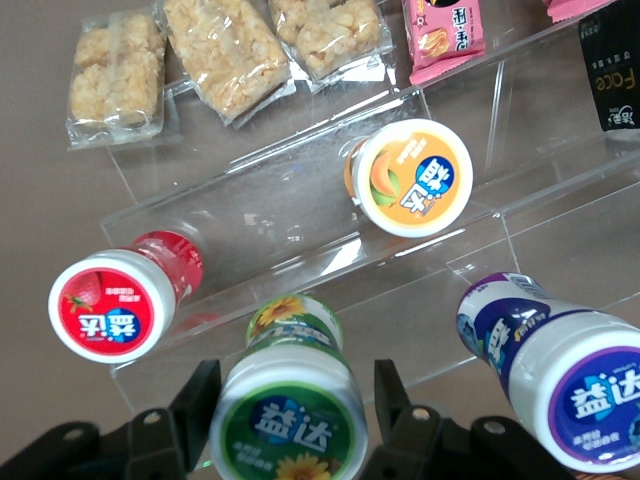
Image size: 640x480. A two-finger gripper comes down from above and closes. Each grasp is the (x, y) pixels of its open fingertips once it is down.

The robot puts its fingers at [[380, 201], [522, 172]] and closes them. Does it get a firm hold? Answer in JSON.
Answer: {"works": false, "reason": "finger_hits_object"}

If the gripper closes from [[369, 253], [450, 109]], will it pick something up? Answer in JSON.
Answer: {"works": true}

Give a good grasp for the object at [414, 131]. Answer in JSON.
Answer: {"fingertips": [[390, 249], [411, 105]]}

